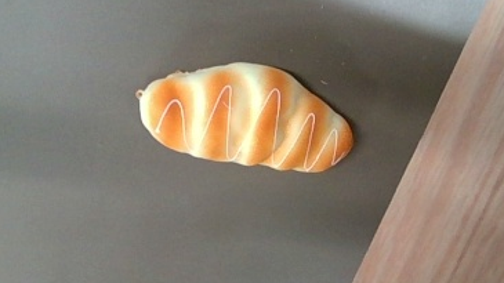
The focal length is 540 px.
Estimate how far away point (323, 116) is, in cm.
33.0
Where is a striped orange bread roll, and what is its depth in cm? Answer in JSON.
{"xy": [243, 113], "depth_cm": 30.7}
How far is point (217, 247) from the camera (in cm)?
38.8
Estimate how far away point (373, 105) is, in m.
0.361
